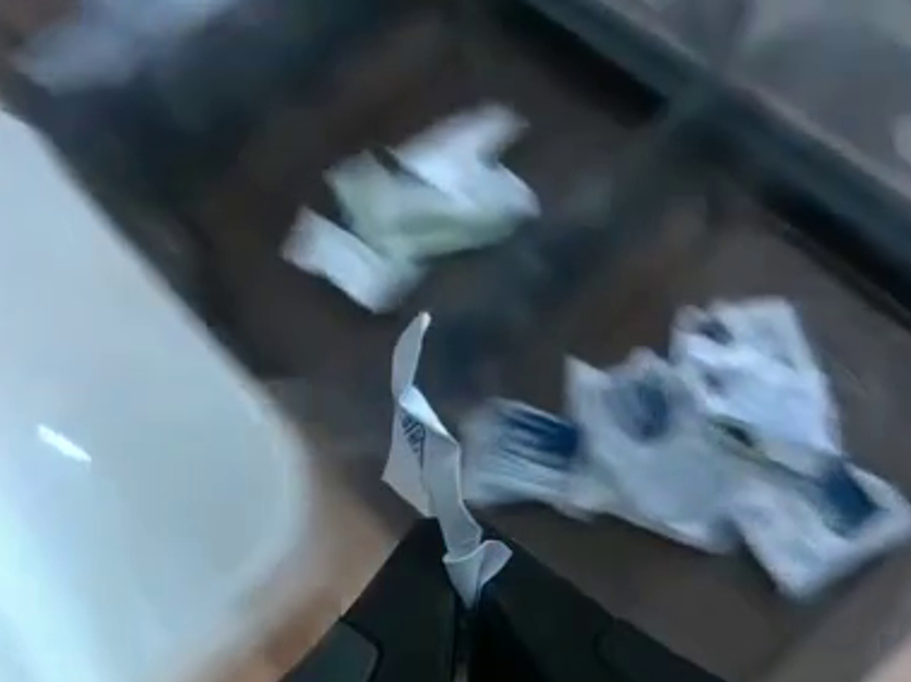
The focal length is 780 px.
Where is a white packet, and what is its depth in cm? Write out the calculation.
Pixel: (664, 479)
Endpoints: (590, 455), (722, 449)
Span in pixels = √((722 - 590)² + (455 - 449)²) = 132 px
Actual span ≈ 4.0 cm
Distance from the camera = focal length · actual span / span in pixels = 780 · 4.0 / 132 = 23.6 cm
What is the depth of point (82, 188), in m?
0.244
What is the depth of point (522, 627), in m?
0.074
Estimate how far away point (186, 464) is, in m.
0.291
